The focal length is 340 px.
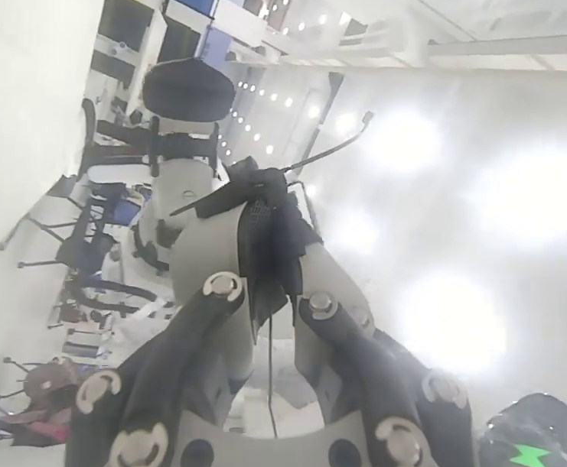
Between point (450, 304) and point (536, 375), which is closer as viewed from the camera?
point (536, 375)

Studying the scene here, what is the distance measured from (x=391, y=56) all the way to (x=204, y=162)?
6.079 meters

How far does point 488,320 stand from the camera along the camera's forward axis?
170.34 inches

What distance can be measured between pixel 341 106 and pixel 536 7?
9.487 ft

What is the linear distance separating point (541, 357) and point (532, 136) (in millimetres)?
2549

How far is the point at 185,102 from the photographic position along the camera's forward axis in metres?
0.210

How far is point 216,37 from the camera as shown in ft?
18.456

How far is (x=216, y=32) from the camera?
5.583m

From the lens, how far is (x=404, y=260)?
5.208m

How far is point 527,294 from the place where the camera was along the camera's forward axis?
13.207 feet

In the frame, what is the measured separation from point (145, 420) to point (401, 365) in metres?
0.056

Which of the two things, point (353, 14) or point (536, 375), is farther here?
point (353, 14)

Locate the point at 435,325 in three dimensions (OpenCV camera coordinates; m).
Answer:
(2.076, 1.238, 4.775)

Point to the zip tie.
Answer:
(327, 150)

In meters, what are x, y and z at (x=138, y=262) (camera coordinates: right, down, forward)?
(-0.130, 0.024, 0.304)

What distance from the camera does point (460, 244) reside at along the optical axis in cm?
466.2

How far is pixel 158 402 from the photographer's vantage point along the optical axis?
0.067 meters

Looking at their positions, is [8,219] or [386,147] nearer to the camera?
[8,219]
